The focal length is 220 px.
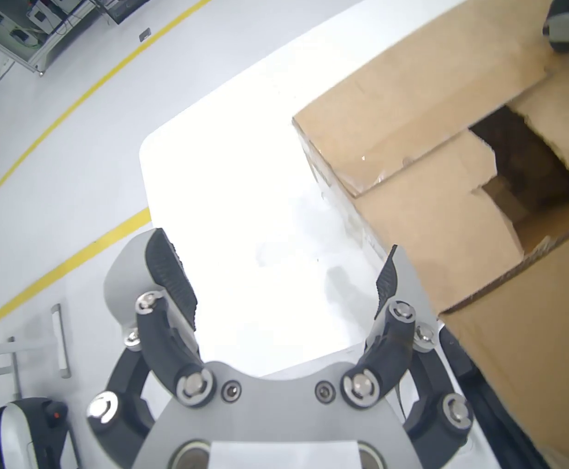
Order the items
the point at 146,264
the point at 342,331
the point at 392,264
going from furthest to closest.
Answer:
the point at 342,331
the point at 392,264
the point at 146,264

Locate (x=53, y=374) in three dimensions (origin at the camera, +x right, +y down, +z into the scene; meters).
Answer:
(-1.522, 0.925, 1.272)

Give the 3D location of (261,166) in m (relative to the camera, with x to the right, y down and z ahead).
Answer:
(-0.044, -0.131, 0.426)

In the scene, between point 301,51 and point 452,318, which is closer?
point 452,318

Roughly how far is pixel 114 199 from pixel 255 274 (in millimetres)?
1511

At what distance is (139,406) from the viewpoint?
6.7 centimetres

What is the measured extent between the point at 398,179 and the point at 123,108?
6.871 feet

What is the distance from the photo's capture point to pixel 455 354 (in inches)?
22.91

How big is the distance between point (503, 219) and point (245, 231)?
346 millimetres

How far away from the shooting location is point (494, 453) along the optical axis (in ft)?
1.371

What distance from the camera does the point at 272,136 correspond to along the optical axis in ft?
1.417

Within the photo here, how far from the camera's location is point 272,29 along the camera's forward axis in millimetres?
1317

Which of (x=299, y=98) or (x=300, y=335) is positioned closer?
(x=300, y=335)

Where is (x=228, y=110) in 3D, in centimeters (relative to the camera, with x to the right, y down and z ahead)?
(-12.2, -27.1, 47.5)

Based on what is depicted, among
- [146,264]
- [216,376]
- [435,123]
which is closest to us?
[216,376]

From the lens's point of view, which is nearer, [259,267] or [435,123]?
[435,123]

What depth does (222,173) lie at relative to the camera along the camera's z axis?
448 millimetres

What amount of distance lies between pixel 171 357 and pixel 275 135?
434 millimetres

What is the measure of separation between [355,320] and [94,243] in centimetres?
171.8

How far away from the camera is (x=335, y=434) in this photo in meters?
0.049

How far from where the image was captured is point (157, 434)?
5.1cm

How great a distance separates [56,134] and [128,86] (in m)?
0.884

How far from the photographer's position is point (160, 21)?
1.672 metres
